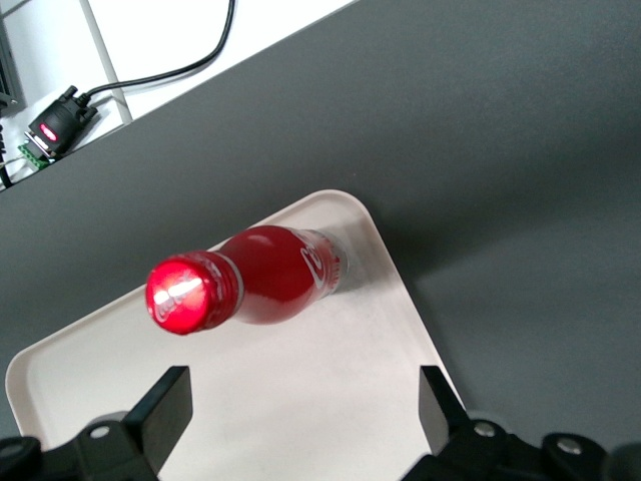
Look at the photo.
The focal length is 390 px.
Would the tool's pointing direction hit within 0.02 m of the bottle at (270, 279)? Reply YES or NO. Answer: NO
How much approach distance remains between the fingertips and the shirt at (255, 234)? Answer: I can't tell, because I don't see any shirt.
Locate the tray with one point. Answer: (331, 421)
